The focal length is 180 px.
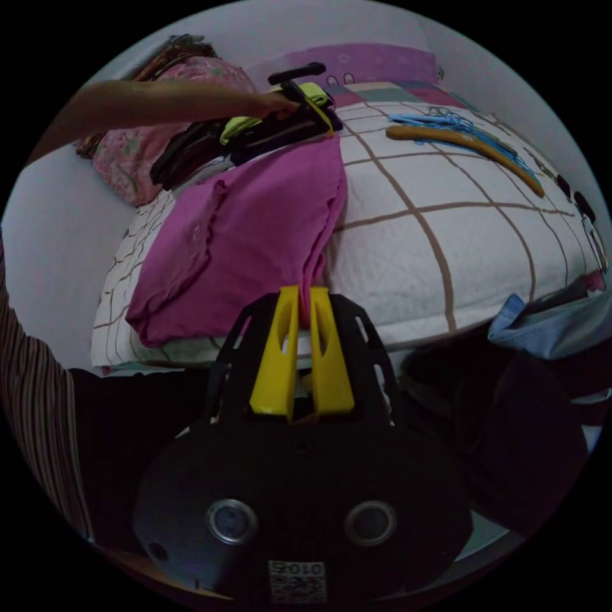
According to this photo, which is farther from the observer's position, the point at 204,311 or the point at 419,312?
the point at 204,311

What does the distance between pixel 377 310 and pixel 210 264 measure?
0.384m

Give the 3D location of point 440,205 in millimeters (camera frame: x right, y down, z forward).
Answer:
(261, -212, 257)

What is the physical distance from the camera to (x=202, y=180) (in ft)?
2.033

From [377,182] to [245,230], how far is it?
0.321 metres

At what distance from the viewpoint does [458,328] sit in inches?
9.54

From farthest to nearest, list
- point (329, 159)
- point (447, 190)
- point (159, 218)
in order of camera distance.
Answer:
point (159, 218) → point (329, 159) → point (447, 190)

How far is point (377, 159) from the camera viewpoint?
345mm

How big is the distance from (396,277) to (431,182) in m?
0.269

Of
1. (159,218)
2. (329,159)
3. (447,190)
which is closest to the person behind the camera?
(447,190)

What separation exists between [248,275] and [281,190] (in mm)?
239

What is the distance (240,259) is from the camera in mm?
360

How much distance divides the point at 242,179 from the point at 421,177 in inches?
20.03

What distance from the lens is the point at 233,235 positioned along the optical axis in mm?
387

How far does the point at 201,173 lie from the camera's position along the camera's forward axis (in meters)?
0.593

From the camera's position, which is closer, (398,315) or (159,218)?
(398,315)

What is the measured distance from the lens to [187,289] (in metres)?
0.395

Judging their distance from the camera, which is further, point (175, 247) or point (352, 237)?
point (175, 247)

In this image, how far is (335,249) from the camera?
30.5cm

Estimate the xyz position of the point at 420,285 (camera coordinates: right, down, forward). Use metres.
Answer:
(0.180, -0.045, 0.253)

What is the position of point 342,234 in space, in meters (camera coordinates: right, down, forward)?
(0.063, -0.144, 0.307)

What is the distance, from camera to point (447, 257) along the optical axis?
239mm

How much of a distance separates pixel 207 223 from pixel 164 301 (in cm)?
24.7
